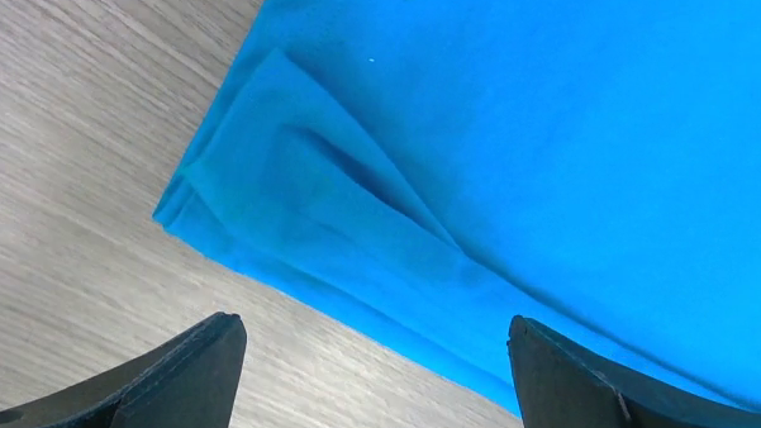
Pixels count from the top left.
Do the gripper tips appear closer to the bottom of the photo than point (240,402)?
No.
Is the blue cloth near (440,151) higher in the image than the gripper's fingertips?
Yes.
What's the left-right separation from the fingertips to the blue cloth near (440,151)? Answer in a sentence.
The TCP must translate sideways to align with the blue cloth, by 2.3 cm to the right.
